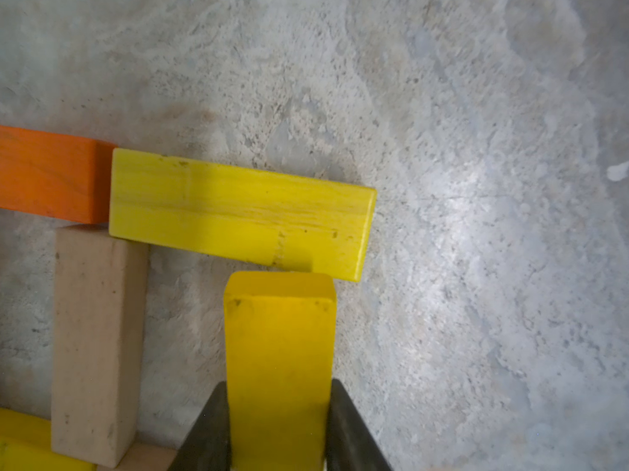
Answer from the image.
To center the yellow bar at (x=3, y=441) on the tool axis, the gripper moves 5 inches left and 2 inches down.
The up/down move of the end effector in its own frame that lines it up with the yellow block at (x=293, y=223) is 2 inches up.
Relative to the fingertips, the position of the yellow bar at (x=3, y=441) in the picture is lower.
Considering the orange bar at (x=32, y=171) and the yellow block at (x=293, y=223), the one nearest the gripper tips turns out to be the yellow block.
